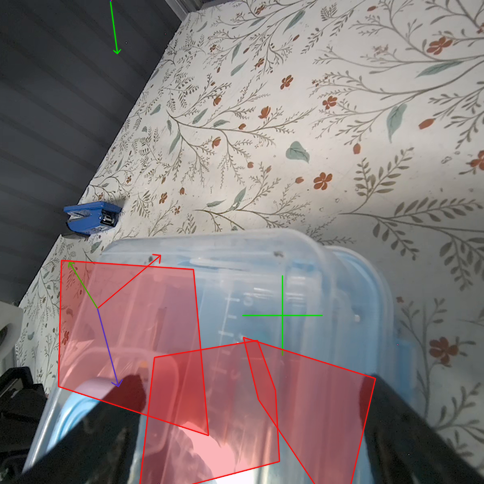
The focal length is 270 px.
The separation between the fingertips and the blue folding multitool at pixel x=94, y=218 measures 0.435m.
